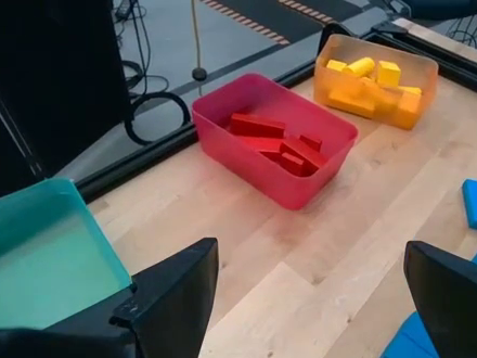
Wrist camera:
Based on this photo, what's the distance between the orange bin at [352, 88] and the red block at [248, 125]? 7 inches
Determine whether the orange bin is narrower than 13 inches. yep
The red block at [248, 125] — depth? 19 inches
